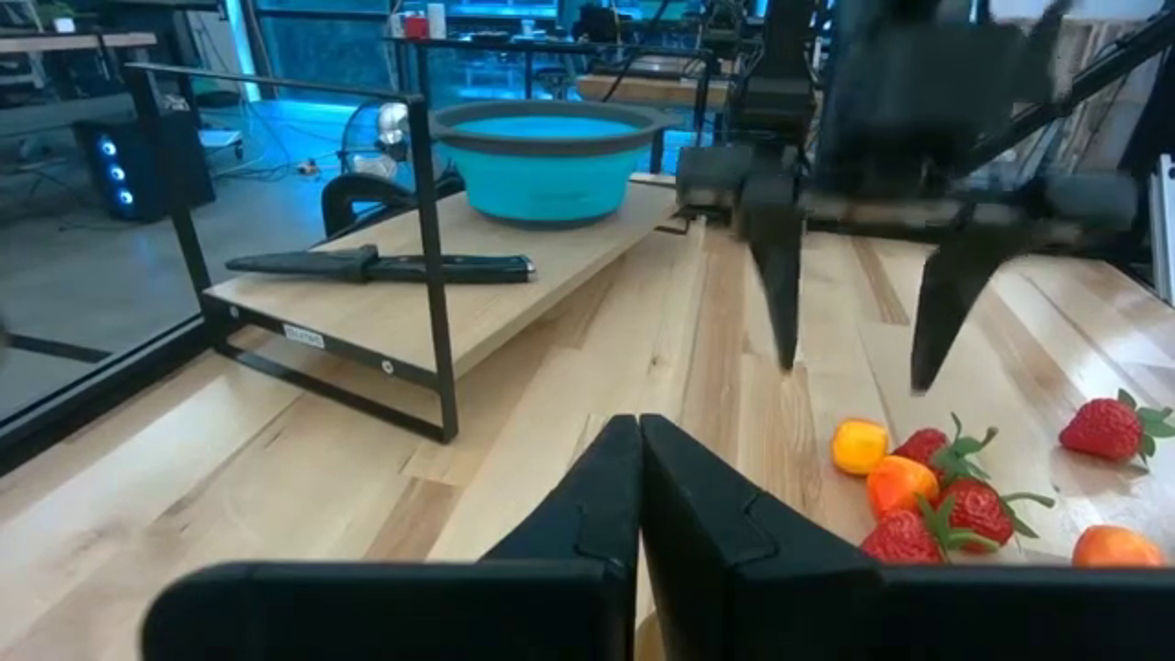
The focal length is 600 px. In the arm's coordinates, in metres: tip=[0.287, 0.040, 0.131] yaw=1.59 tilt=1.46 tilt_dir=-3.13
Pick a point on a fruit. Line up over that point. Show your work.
Fruit: pixel (918, 485)
Going straight down, the gripper lands: below the picture
Error right in the picture ≈ 0.145 m
Error up in the picture ≈ 0.128 m
Picture right, in the arm's axes = (cos(yaw), sin(yaw)) = (cos(1.59), sin(1.59)) = (-0.019, 1.000)
Picture up, in the arm's axes = (-sin(yaw), cos(yaw)) = (-1.000, -0.019)
Move = error right × picture right + error up × picture up = 0.145 × (-0.019, 1.000) + 0.128 × (-1.000, -0.019) = (-0.131, 0.143) m
Goal = tip + move = (0.287, 0.040) + (-0.131, 0.143) = (0.156, 0.183) m
Length of the move = √((-0.131)² + 0.143²) = 0.194 m
Lined up to begin with (within 0.02 m)? 0.194 ≥ 0.02, so no
